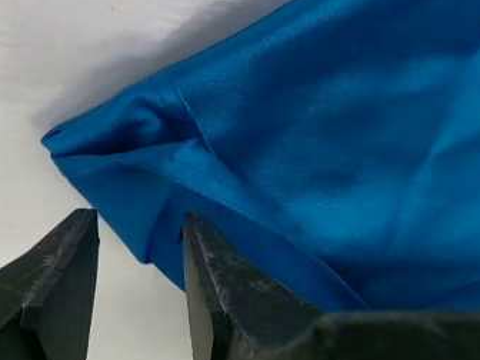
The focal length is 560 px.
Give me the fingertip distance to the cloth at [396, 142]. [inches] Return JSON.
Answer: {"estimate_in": 4.4}
